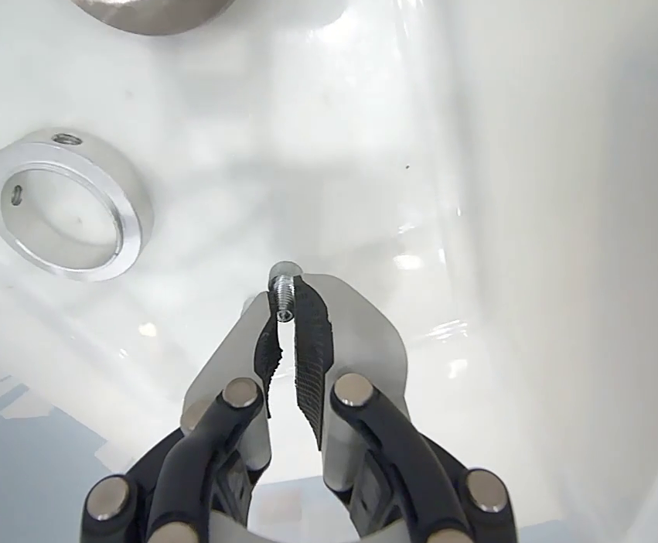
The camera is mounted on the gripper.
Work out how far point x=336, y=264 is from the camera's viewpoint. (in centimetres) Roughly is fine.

The depth is 15 centimetres.

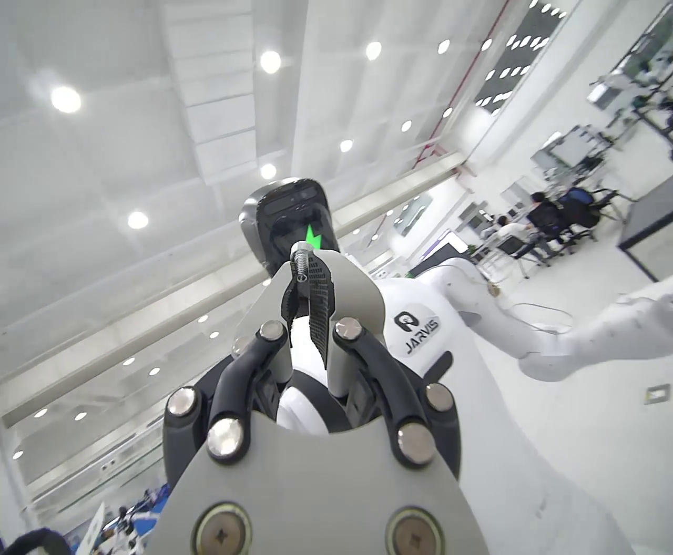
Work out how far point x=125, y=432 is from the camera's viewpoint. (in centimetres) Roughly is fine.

The depth is 536 centimetres.

